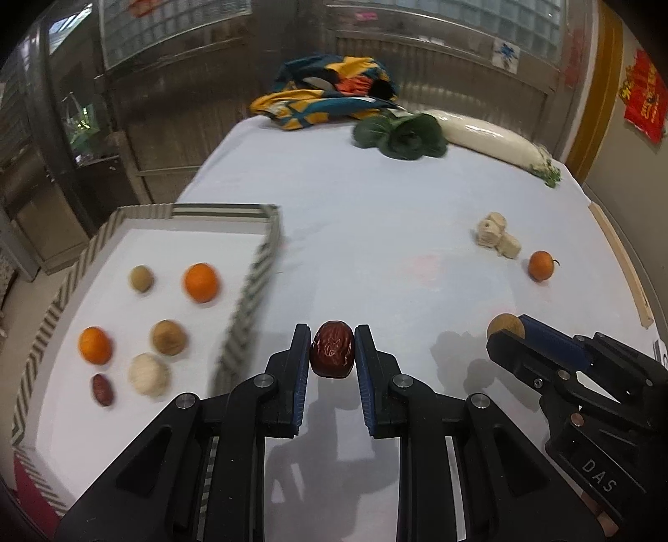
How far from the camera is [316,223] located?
26.3cm

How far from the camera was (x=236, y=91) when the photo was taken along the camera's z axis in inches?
22.61

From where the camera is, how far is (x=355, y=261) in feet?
0.76

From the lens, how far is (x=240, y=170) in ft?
1.12

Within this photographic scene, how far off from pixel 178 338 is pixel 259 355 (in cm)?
6.1

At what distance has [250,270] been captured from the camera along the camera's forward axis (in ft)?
0.57

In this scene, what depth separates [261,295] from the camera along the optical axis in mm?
199

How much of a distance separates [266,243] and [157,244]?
0.15 m

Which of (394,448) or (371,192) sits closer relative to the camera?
(394,448)

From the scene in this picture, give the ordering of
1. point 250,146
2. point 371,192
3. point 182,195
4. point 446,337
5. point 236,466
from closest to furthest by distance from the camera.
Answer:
point 236,466 < point 446,337 < point 371,192 < point 182,195 < point 250,146

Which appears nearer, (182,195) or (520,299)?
(520,299)

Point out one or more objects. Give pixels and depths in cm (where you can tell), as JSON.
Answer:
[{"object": "wooden strip", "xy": [625, 266]}, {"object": "dark red date", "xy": [333, 349], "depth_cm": 10.9}, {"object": "striped tray", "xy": [255, 267], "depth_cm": 17.9}]

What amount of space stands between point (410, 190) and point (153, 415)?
0.36 metres

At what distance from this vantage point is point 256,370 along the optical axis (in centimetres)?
16.6

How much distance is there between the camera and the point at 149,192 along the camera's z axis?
0.92m

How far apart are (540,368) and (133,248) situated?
372 millimetres

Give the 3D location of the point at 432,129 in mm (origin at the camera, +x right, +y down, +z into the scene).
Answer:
(170, -238, 358)

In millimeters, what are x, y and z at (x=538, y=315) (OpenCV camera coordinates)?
(207, 43, 192)
